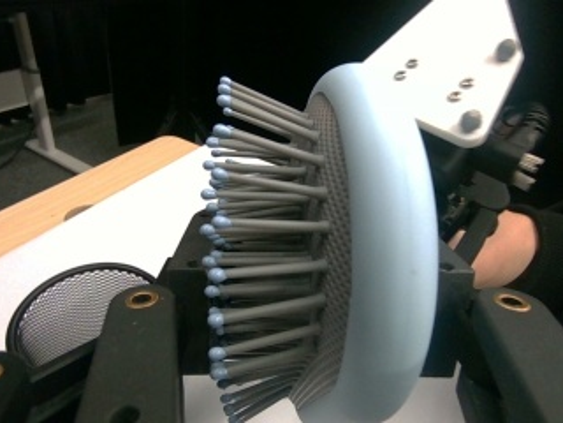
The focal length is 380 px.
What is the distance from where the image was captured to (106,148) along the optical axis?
1.82 metres

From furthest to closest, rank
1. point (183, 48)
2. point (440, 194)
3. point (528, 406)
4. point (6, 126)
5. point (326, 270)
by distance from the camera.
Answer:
point (6, 126) > point (183, 48) > point (440, 194) > point (326, 270) > point (528, 406)

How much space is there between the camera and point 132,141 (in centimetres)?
163.8

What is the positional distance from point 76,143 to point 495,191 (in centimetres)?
200.6

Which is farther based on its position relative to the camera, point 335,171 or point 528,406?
point 335,171

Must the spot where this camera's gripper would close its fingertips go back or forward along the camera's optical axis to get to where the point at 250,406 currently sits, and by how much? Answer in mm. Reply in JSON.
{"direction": "back", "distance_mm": 33}

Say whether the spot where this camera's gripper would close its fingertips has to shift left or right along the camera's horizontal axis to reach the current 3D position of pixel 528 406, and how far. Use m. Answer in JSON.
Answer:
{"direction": "right", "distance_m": 0.027}

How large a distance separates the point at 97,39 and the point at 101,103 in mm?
356

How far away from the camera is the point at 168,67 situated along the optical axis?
5.009 feet

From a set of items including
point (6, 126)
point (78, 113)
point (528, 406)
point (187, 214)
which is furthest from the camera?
point (78, 113)

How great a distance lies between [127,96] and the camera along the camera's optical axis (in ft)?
5.05

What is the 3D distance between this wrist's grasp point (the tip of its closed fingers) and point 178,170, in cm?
46.5

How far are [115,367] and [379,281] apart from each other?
4.2cm

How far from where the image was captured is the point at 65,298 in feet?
0.81

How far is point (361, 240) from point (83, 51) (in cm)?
237.2

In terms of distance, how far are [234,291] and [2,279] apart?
1.234 ft

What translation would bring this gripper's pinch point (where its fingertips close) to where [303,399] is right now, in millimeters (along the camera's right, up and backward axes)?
(-1, -31, 36)

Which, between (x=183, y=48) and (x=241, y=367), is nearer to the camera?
(x=241, y=367)

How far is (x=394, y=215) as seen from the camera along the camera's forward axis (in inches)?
2.41

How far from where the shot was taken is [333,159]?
7.6 cm

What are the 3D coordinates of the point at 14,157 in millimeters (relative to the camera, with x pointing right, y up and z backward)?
(-1181, 238, -1642)

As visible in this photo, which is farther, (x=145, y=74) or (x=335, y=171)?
(x=145, y=74)

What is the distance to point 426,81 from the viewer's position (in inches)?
5.73

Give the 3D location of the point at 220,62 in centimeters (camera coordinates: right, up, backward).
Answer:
(-22.7, 55.4, -141.4)

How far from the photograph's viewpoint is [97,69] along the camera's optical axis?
2130 millimetres

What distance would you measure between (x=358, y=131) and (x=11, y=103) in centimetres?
187.9

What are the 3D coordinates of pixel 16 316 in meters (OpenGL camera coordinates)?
(-0.154, -0.061, -0.215)
